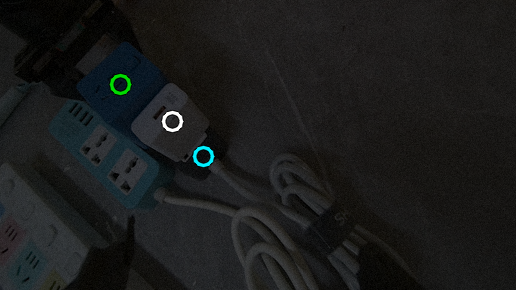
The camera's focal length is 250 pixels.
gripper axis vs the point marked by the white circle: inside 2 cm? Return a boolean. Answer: False
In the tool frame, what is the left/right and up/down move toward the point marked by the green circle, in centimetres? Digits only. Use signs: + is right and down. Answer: -9.8, -1.8
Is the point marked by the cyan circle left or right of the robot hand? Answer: left
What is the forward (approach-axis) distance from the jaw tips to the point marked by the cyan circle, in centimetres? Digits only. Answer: 12.9
